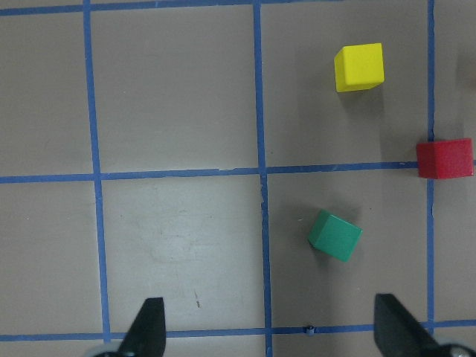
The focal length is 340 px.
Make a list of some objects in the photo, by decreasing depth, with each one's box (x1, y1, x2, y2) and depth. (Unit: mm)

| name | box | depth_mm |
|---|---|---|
| green cube | [308, 210, 362, 262] | 452 |
| red cube | [416, 138, 474, 179] | 447 |
| yellow cube | [334, 43, 385, 92] | 442 |

